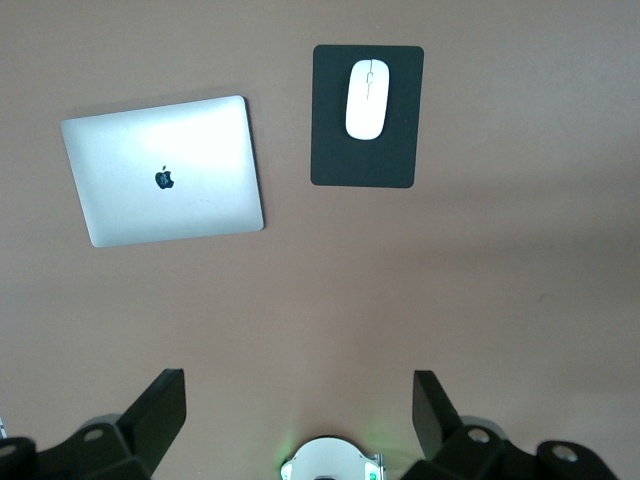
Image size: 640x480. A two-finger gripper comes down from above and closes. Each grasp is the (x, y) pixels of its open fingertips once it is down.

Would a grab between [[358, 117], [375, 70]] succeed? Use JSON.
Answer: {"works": false, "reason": "too_narrow"}

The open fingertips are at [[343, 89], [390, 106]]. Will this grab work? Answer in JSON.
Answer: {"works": true}

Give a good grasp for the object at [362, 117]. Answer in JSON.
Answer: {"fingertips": [[340, 99], [392, 103]]}

